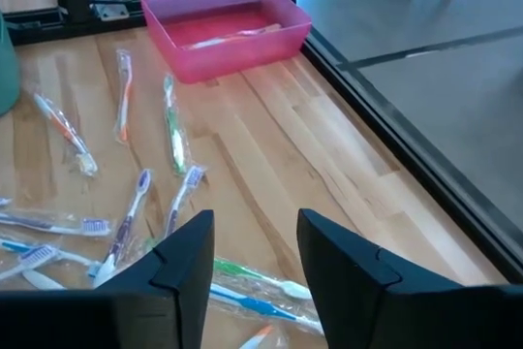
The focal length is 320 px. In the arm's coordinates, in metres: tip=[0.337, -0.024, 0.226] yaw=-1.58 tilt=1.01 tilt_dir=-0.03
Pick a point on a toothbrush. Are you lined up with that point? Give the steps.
Toothbrush: at (108, 267)
Spot straight below the gripper: (235, 342)
Offset right in the image ≈ -0.127 m
Offset up in the image ≈ 0.062 m
Image right, in the arm's axes = (cos(yaw), sin(yaw)) = (cos(-1.58), sin(-1.58)) = (-0.009, -1.000)
Image up, in the arm's axes = (-sin(yaw), cos(yaw)) = (1.000, -0.009)
Move = offset right × image right + offset up × image up = -0.127 × (-0.009, -1.000) + 0.062 × (1.000, -0.009) = (0.063, 0.126) m
New position = tip + move = (0.337, -0.024) + (0.063, 0.126) = (0.400, 0.102) m
Distance to move = √(0.063² + 0.126²) = 0.141 m
Lined up (within 0.02 m)? 0.141 ≥ 0.02, so no
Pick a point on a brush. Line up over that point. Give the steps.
Brush: at (95, 227)
Spot straight below the gripper: (235, 342)
Offset right in the image ≈ -0.154 m
Offset up in the image ≈ 0.109 m
Image right, in the arm's axes = (cos(yaw), sin(yaw)) = (cos(-1.58), sin(-1.58)) = (-0.009, -1.000)
Image up, in the arm's axes = (-sin(yaw), cos(yaw)) = (1.000, -0.009)
Move = offset right × image right + offset up × image up = -0.154 × (-0.009, -1.000) + 0.109 × (1.000, -0.009) = (0.110, 0.153) m
New position = tip + move = (0.337, -0.024) + (0.110, 0.153) = (0.447, 0.129) m
Distance to move = √(0.110² + 0.153²) = 0.188 m
Lined up to begin with (within 0.02 m)? 0.188 ≥ 0.02, so no
